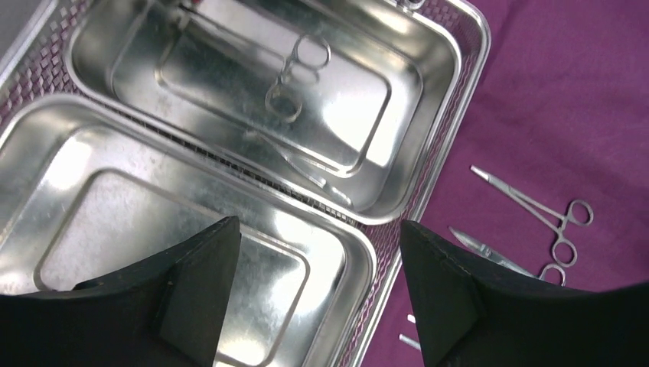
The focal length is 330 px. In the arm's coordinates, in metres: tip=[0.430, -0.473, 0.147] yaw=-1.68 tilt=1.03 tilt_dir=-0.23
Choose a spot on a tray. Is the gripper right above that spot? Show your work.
Tray: pixel (111, 194)
Where the gripper would land: (292, 228)
Error right in the image ≈ -0.130 m
Error up in the image ≈ 0.023 m
Image right, in the arm's axes = (cos(yaw), sin(yaw)) = (cos(-1.68), sin(-1.68)) = (-0.109, -0.994)
Image up, in the arm's axes = (-sin(yaw), cos(yaw)) = (0.994, -0.109)
Move = error right × image right + error up × image up = -0.130 × (-0.109, -0.994) + 0.023 × (0.994, -0.109) = (0.037, 0.127) m
New position = tip + move = (0.430, -0.473) + (0.037, 0.127) = (0.467, -0.346) m
Distance to move = √(0.037² + 0.127²) = 0.132 m
Lined up (within 0.02 m)? 0.132 ≥ 0.02, so no
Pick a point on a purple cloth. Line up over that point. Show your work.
Purple cloth: pixel (552, 134)
Where the gripper would land: (292, 228)
Error right in the image ≈ 0.255 m
Error up in the image ≈ 0.092 m
Image right, in the arm's axes = (cos(yaw), sin(yaw)) = (cos(-1.68), sin(-1.68)) = (-0.109, -0.994)
Image up, in the arm's axes = (-sin(yaw), cos(yaw)) = (0.994, -0.109)
Move = error right × image right + error up × image up = 0.255 × (-0.109, -0.994) + 0.092 × (0.994, -0.109) = (0.064, -0.263) m
New position = tip + move = (0.430, -0.473) + (0.064, -0.263) = (0.494, -0.736) m
Distance to move = √(0.064² + (-0.263)²) = 0.271 m
Already lined up (within 0.02 m)? 0.271 ≥ 0.02, so no
